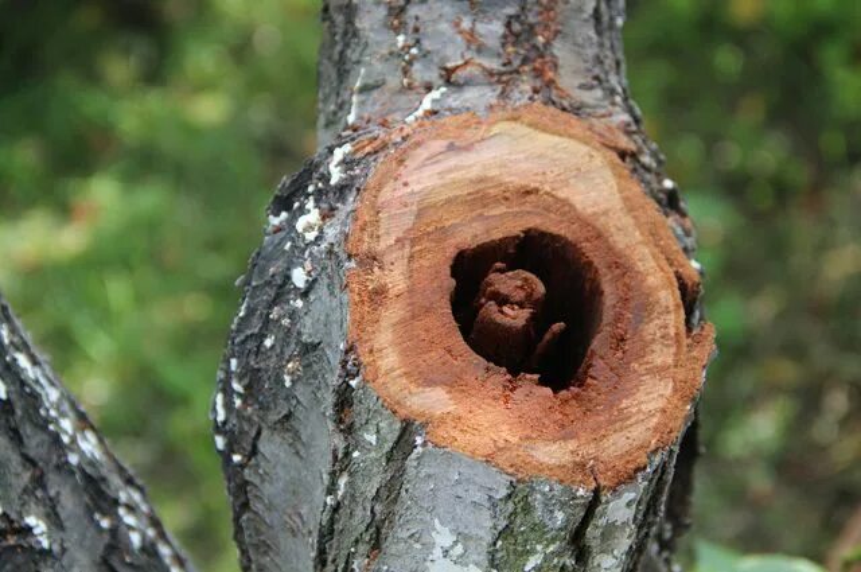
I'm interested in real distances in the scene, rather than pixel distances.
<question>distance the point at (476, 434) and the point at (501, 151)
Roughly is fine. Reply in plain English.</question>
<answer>From the point at (476, 434) to the point at (501, 151) it is 3 inches.</answer>
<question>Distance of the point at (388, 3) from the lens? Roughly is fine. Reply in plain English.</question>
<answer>The point at (388, 3) appears at a camera distance of 16 inches.</answer>
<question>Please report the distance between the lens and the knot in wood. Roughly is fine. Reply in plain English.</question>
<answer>The distance from the camera to the knot in wood is 14 inches.</answer>
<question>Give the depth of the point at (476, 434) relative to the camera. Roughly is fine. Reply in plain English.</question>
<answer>From the lens, the point at (476, 434) is about 13 inches away.</answer>
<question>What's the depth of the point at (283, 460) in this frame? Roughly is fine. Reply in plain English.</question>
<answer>The range from the camera to the point at (283, 460) is 15 inches.</answer>
